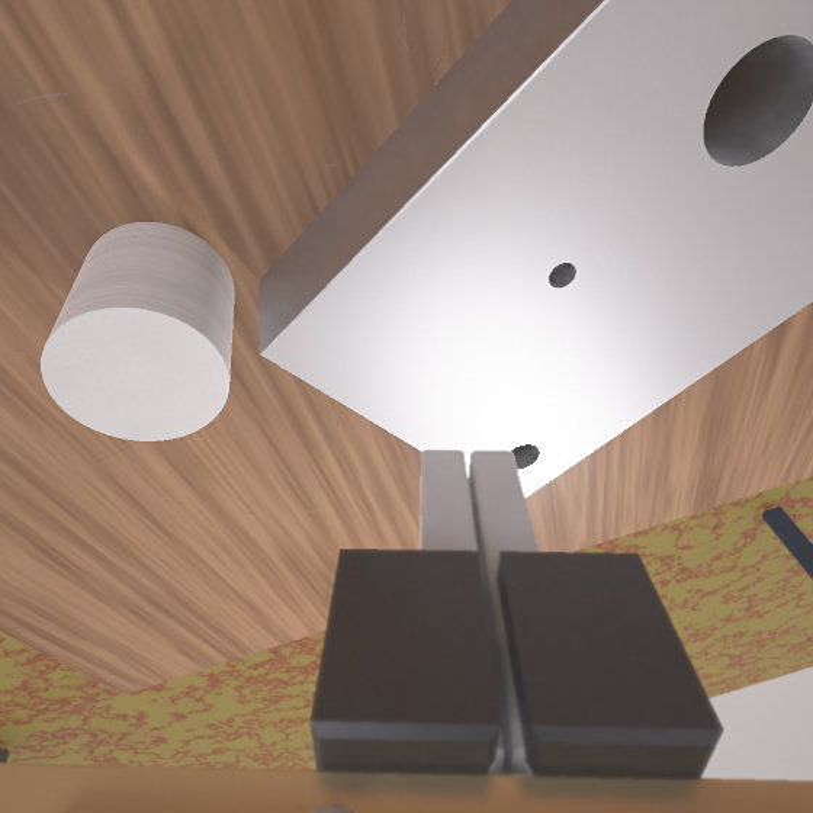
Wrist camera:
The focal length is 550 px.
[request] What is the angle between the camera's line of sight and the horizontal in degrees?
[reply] 46
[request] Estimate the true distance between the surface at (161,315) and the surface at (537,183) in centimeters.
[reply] 9
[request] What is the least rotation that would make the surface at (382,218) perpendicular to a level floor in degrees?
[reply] 1
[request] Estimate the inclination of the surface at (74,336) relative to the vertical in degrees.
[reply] 90
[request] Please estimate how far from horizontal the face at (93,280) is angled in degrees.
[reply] 90
